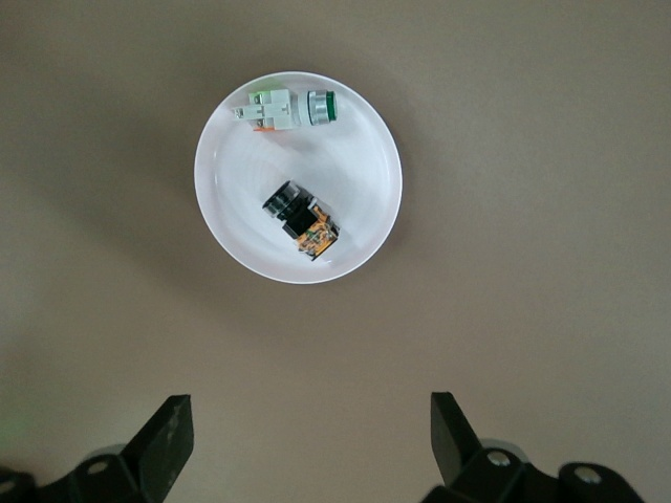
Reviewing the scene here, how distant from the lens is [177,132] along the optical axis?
36.8cm

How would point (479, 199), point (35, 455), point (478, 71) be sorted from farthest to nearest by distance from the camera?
point (35, 455) > point (479, 199) > point (478, 71)

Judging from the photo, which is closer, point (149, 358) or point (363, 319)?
point (363, 319)

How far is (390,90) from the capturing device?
33.6cm

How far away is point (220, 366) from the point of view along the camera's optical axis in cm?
44.3

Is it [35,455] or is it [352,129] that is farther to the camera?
[35,455]

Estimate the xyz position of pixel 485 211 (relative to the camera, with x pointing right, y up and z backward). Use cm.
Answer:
(13.0, 3.7, -35.7)

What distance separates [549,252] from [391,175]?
0.159 meters

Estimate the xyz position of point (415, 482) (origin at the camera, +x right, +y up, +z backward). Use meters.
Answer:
(0.089, -0.262, -0.460)

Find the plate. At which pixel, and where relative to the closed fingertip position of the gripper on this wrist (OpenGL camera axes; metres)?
(362, 177), offset (0.032, 0.126, -0.192)

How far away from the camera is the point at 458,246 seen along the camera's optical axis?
37.0 cm

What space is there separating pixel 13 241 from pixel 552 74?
1.769 feet

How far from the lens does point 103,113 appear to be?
371mm

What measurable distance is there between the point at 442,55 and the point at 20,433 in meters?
0.652

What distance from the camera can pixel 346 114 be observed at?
1.106 ft

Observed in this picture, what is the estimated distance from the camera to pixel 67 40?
354mm

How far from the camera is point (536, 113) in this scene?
0.328 meters

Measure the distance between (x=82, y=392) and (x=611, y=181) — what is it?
59.7cm
